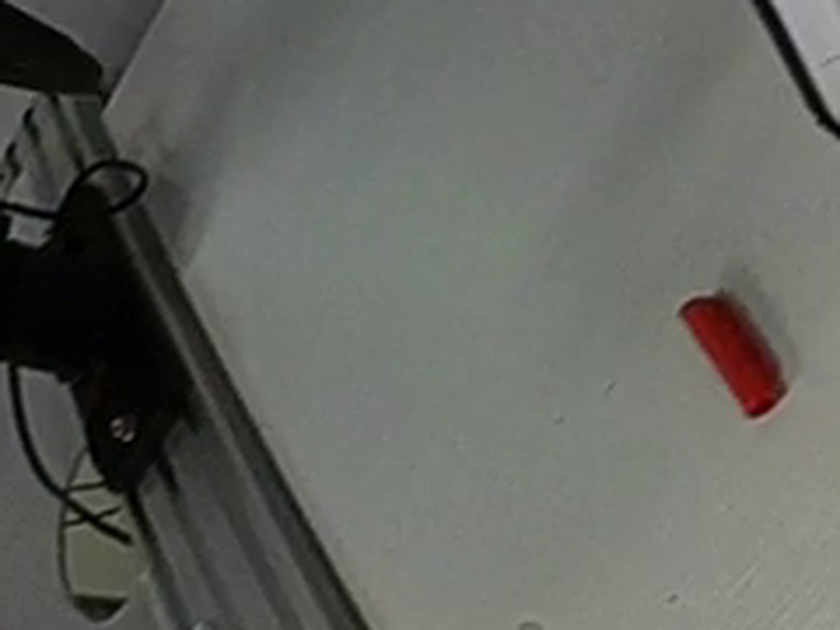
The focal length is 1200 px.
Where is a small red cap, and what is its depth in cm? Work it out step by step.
Position in the image: (736, 348)
Opposite edges: (702, 299), (772, 404)
Apparent size = sqrt((772 - 702)^2 + (404 - 299)^2) = 126 px
True size ≈ 3.9 cm
Depth = focal length * true size / apparent size = 1200 * 3.9 / 126 = 37.1 cm
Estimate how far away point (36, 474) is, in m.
0.649
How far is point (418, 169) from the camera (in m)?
0.489
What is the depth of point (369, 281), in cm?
49.3
